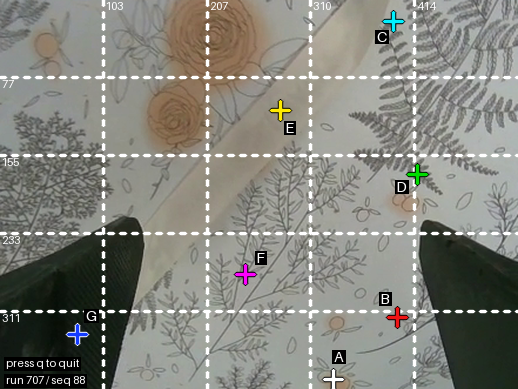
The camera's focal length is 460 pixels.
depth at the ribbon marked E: 21.7 centimetres.
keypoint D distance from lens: 22.3 centimetres.
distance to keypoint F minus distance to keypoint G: 14.3 centimetres.
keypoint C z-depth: 19.9 centimetres.
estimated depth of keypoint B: 25.3 centimetres.
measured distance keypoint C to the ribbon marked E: 6.5 centimetres.
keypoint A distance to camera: 27.1 centimetres.
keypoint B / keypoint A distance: 5.5 centimetres.
